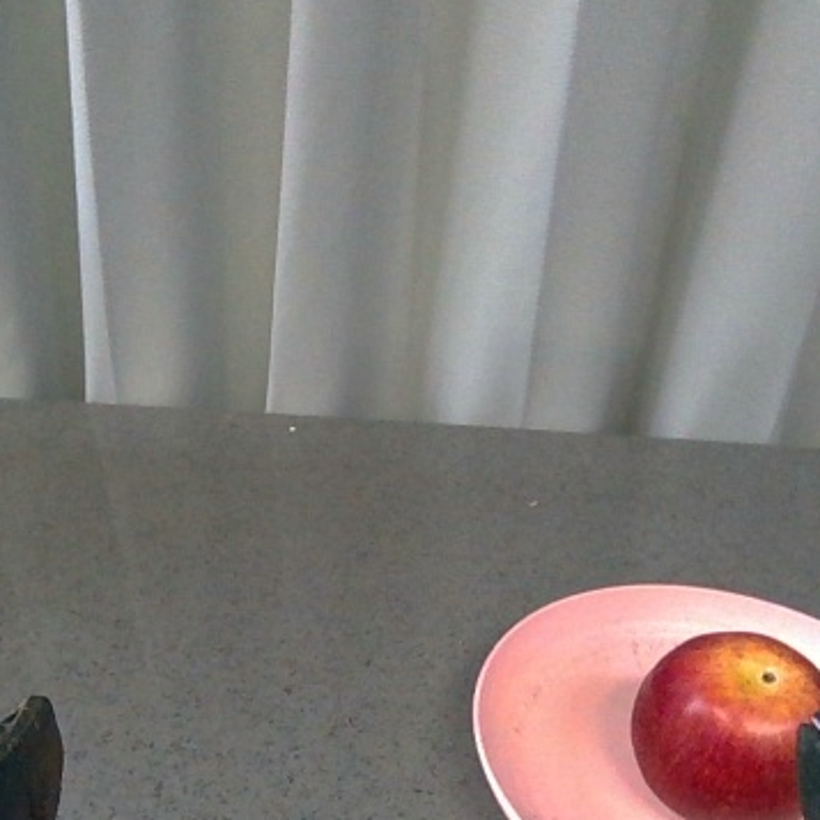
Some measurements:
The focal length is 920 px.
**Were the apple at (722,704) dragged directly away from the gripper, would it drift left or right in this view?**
Right.

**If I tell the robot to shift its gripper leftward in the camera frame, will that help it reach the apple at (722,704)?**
No.

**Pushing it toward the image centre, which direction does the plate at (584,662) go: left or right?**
Left.

